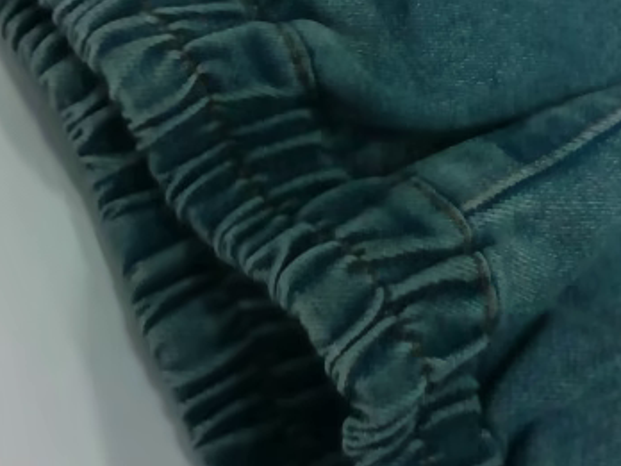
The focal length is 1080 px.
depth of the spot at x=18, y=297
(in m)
Around 0.20 m.
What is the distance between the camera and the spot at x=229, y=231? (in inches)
Around 8 in.
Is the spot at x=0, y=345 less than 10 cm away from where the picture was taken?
No.
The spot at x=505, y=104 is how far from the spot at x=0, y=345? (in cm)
Around 12 cm.
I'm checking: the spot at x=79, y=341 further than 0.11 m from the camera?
Yes.
